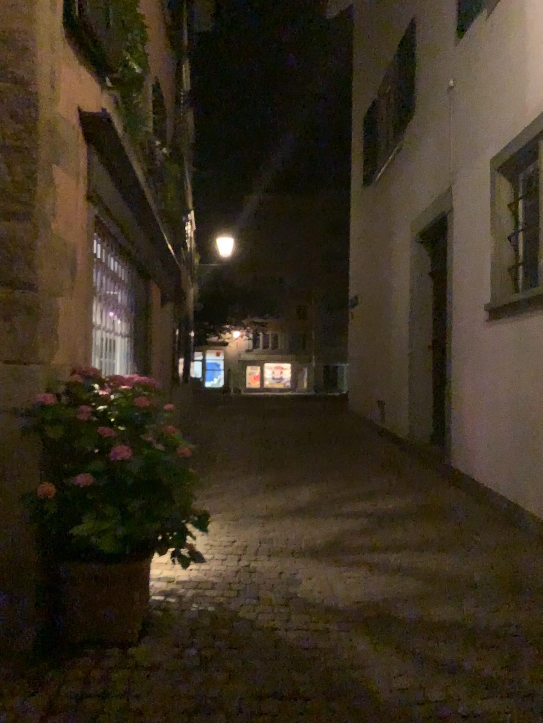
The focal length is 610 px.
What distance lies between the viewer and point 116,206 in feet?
13.4

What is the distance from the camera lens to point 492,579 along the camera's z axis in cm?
379

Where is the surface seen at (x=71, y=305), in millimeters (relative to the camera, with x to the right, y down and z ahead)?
(-1095, -267, 3320)

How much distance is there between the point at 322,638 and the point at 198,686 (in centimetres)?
74

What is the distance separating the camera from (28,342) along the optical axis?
288 centimetres

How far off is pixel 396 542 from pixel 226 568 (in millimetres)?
1333

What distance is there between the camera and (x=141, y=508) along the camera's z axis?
2938 millimetres

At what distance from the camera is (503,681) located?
270 cm

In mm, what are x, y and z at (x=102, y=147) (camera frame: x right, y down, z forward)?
(-1026, -1260, 3686)

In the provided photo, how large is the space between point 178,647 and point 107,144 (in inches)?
113

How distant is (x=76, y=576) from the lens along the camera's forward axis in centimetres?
285

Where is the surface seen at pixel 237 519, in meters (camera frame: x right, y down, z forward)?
(-0.27, 1.37, 4.99)

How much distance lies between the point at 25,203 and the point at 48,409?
0.97m

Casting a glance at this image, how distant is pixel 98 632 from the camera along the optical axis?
293 centimetres

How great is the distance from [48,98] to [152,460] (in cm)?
187

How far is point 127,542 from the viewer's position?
2.80 meters

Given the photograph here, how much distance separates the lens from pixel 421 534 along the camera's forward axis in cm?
467

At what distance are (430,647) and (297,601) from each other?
2.64ft
